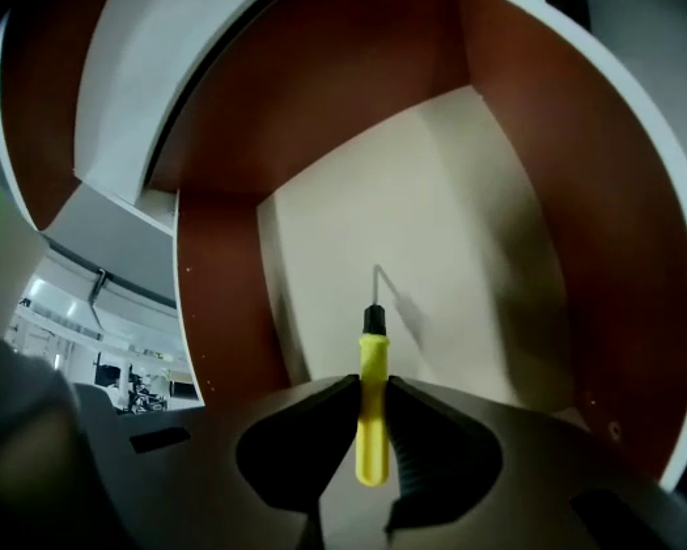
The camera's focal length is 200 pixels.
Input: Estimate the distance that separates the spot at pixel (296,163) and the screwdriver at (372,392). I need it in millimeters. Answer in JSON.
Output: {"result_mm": 218}
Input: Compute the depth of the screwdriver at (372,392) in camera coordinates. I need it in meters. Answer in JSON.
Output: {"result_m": 0.098}
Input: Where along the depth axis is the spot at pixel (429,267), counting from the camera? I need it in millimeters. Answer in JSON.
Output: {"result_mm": 138}
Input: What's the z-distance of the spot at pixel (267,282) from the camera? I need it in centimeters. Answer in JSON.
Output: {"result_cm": 23.1}
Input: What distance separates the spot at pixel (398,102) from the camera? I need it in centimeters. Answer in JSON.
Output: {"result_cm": 13.9}
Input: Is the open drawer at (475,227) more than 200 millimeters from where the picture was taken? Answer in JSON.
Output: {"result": false}
